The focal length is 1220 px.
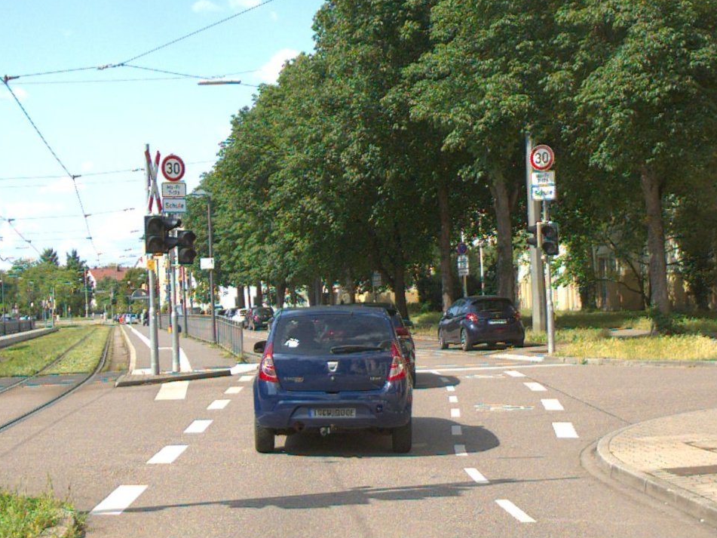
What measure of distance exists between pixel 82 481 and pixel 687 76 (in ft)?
61.4

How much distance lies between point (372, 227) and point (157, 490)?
47135 millimetres

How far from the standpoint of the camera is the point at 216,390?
71.9 feet

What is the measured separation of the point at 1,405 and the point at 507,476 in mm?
11938

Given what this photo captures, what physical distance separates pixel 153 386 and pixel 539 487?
14011 mm

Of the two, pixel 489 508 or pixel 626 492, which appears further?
pixel 626 492

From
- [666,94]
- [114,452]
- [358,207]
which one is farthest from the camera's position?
[358,207]

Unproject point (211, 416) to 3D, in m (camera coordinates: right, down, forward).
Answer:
(-2.07, 1.98, 17.05)

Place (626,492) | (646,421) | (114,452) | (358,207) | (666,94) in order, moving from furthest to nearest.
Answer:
(358,207) → (666,94) → (646,421) → (114,452) → (626,492)

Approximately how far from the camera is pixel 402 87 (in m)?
38.8

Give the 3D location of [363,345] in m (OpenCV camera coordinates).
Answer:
(0.04, 0.76, 12.78)

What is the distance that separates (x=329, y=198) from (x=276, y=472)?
3776cm

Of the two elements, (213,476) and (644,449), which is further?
(644,449)

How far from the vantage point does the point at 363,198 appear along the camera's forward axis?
2042 inches

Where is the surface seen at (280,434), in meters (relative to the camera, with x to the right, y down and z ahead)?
(-0.85, 1.71, 13.13)

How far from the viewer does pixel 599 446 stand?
13488 mm

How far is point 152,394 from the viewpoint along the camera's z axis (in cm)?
2152

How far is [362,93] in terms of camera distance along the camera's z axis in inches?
1597

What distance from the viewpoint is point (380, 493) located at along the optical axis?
404 inches

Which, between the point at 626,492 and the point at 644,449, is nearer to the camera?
the point at 626,492

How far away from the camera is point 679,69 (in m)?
26.4

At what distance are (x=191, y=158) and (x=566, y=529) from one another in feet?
67.2

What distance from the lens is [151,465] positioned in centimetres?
1185
